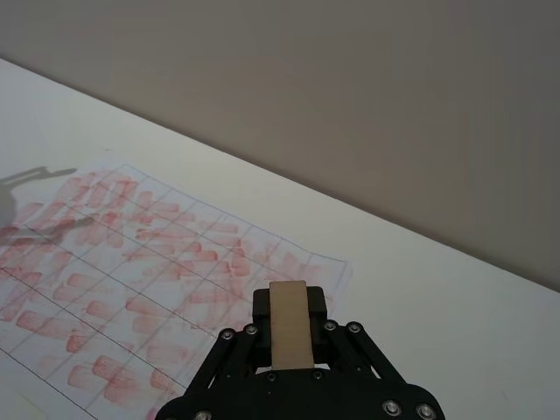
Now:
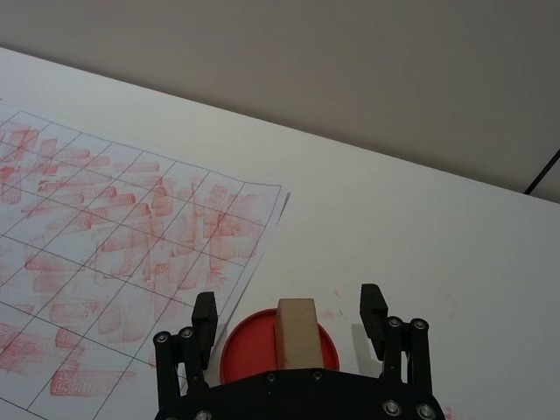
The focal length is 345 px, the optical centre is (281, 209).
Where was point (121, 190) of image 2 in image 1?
[205, 246]
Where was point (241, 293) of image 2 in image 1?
hidden
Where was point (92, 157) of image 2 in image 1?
[181, 212]
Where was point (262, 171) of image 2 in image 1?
[327, 244]
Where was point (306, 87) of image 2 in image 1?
[370, 175]
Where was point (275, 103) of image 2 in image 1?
[339, 182]
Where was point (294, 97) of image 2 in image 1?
[357, 180]
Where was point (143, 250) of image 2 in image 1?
[225, 306]
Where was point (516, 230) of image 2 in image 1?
out of view
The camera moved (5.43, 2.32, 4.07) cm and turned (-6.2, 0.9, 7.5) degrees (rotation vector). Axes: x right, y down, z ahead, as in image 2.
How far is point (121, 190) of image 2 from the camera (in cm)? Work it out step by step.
Match in image 1: (205, 246)
Lens distortion: small
Corrected for the turn = (205, 246) rotated by (6.2, -0.9, -7.5) degrees = (203, 219)
Parallax in x = 203 - 121 = 82 px
Pixels from centre = 203 - 281 = -78 px
Depth = (focal length · move right - pixels from centre · move ahead) / parallax = (345 · 5.43 - (-78) · 4.07) / 82 = (1873.35 - (-317.46)) / 82 = 2190.81 / 82 = 26.7 cm
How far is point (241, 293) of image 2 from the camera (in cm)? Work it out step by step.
Match in image 1: hidden, so can't triangulate
Depth ≈ 22.5 cm
